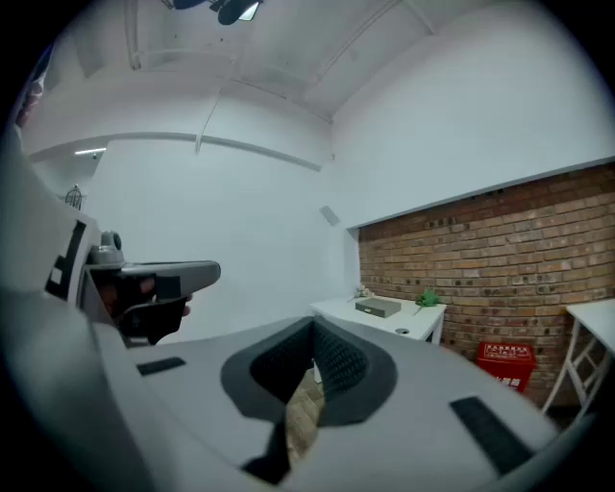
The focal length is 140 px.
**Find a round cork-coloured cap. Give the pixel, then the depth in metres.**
no round cork-coloured cap in view

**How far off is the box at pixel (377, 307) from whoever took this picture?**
0.784 meters

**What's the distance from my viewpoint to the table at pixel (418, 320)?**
0.606 meters

